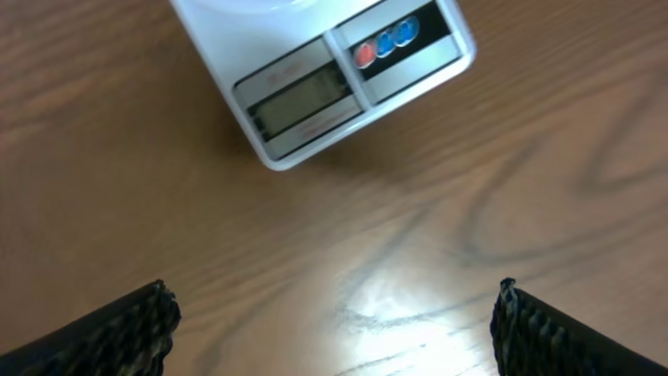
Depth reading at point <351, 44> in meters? 0.212 meters, roughly.
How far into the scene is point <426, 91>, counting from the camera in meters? It's about 0.231 meters away.
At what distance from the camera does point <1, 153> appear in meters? 0.236 meters, roughly.
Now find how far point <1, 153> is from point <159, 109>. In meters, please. Looks like 0.116 meters.
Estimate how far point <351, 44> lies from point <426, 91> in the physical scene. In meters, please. Roughly 0.060 meters.
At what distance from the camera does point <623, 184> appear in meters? Close to 0.230 meters.
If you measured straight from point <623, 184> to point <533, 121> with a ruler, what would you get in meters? I get 0.075 meters.
